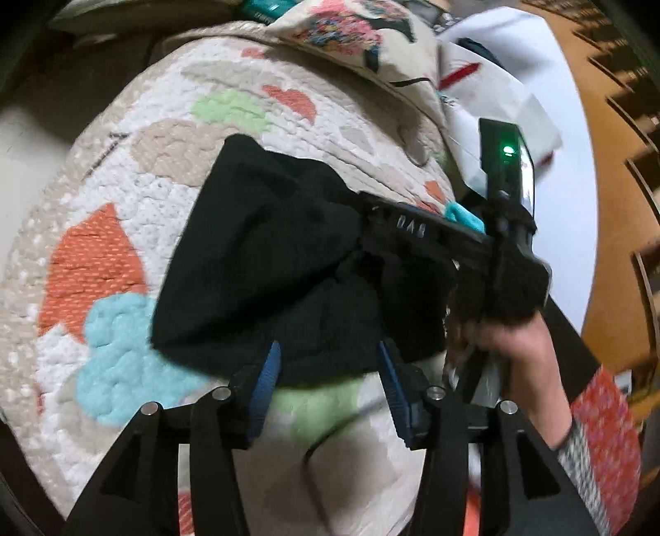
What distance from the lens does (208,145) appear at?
0.624 feet

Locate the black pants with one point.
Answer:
(264, 264)

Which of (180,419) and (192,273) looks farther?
(192,273)

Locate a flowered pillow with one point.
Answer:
(351,32)

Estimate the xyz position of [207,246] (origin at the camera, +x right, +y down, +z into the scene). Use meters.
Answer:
(-0.078, -0.019, 0.149)

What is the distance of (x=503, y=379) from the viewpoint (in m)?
0.134

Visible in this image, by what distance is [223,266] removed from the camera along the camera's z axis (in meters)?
0.154

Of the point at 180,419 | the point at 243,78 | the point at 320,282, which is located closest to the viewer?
the point at 180,419

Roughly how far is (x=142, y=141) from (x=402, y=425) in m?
0.260

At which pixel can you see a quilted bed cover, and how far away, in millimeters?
(123, 198), 134 millimeters

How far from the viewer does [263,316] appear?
0.176 metres

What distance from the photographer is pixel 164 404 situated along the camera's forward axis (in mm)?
115

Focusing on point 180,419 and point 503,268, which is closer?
point 180,419

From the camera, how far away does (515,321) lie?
0.115 m

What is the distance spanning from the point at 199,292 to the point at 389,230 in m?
0.123

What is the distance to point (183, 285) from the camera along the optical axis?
0.448 feet

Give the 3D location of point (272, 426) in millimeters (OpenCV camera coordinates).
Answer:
(-40, 105, 153)

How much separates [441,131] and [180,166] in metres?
0.637

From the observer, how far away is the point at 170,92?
180 mm

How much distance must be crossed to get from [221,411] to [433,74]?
0.595 m
